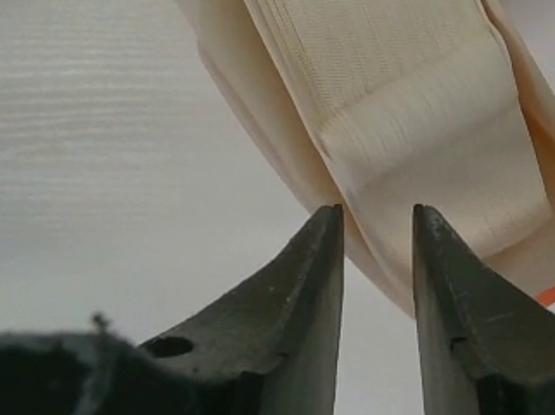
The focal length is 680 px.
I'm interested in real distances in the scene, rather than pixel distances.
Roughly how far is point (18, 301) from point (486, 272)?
0.894ft

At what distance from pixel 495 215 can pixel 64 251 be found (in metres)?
0.207

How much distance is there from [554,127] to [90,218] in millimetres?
209

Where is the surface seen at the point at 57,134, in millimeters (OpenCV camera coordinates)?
(-84, -29, 274)

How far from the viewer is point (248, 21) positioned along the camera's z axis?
0.533ft

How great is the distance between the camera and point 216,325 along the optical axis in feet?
0.280

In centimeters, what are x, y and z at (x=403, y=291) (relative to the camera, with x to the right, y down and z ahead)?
(3.1, 2.1, 16.7)

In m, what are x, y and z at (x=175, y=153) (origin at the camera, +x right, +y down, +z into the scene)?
(-0.041, -0.023, 0.285)

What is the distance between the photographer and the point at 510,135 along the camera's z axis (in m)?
0.155

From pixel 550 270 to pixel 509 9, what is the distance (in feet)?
0.455

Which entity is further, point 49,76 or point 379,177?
point 49,76

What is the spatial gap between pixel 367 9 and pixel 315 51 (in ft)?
0.052

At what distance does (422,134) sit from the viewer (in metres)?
0.154

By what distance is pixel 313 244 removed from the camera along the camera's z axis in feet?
0.377

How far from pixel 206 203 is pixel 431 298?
21.4cm

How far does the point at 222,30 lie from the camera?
163 millimetres

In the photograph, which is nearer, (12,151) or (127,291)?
(12,151)

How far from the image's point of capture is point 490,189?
16.1 centimetres

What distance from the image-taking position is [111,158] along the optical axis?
28.3cm

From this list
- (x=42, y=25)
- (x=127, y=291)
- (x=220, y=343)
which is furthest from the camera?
(x=127, y=291)

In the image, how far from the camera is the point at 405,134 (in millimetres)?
155

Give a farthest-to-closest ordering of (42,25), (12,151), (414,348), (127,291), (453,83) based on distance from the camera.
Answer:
(414,348), (127,291), (12,151), (42,25), (453,83)
